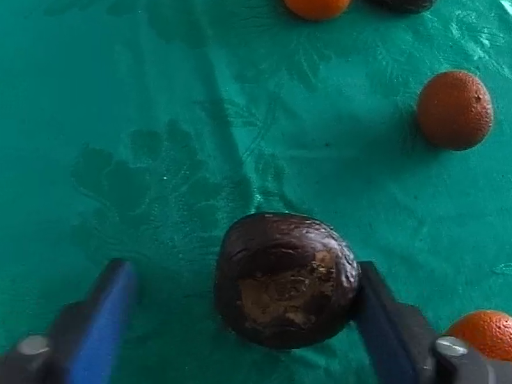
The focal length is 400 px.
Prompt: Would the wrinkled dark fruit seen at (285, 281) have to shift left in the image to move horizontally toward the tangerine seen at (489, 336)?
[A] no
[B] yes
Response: [A] no

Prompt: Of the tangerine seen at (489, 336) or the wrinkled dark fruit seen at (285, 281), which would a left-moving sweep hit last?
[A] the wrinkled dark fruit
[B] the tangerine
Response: [A] the wrinkled dark fruit

